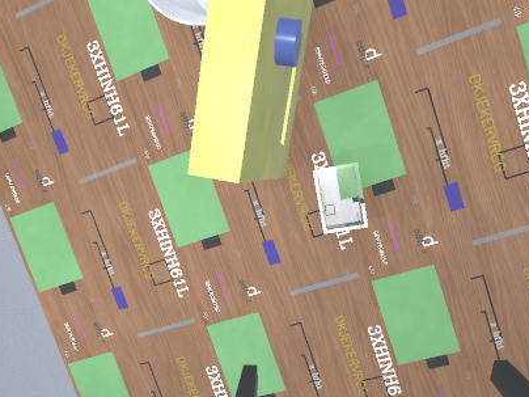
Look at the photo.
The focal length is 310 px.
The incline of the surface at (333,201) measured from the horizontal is 0 deg.
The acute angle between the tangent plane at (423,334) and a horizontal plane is 0 deg.
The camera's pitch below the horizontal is 78 deg.
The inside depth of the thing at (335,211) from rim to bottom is 3 centimetres.
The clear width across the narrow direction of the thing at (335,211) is 4 centimetres.
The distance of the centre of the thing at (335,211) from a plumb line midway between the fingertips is 6 centimetres.
